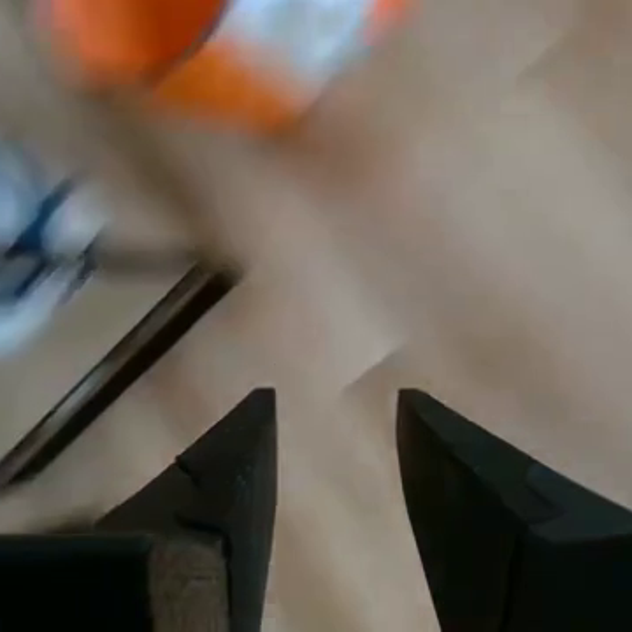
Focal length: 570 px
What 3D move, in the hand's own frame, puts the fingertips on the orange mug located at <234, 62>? left: 2.8 cm; up: 6.8 cm; forward: 10.2 cm
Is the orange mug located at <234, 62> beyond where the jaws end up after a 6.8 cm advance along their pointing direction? yes
